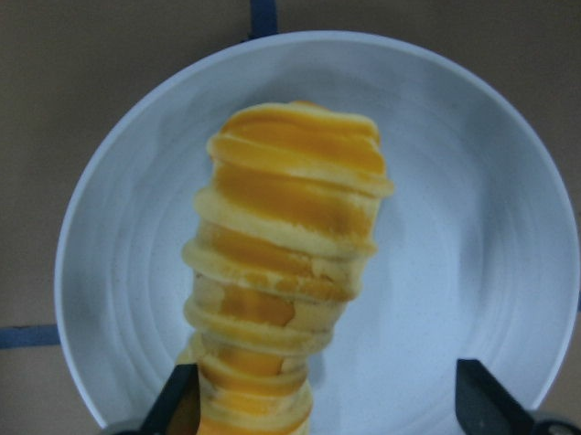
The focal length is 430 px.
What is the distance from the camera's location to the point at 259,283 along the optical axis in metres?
0.133

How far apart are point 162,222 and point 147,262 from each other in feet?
0.059

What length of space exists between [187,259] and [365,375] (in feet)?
0.342

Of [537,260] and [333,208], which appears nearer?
[333,208]

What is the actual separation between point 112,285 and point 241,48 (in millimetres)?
103

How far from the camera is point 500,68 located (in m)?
0.172

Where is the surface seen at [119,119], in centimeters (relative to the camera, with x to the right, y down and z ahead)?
(-6.9, -4.0, 17.2)

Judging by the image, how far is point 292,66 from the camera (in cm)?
14.9

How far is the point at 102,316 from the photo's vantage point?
0.169 metres

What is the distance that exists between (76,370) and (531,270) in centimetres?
18.5

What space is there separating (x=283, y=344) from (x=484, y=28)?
144 millimetres

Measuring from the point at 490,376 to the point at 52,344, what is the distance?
0.588 feet

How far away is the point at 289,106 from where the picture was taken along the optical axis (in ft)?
0.451

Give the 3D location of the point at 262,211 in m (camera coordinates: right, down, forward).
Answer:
(-0.009, -0.002, 0.133)

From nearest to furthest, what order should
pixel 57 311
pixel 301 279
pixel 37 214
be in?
pixel 301 279, pixel 57 311, pixel 37 214

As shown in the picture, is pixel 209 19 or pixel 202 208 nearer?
pixel 202 208

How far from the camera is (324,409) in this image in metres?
0.199

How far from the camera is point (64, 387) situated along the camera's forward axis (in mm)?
196

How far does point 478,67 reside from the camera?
0.172 m

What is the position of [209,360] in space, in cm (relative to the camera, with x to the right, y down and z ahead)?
(-2.7, 4.7, 14.1)

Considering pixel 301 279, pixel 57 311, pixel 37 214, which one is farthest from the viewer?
pixel 37 214

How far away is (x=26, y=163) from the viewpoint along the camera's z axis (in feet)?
0.571

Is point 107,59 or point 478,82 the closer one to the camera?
point 478,82
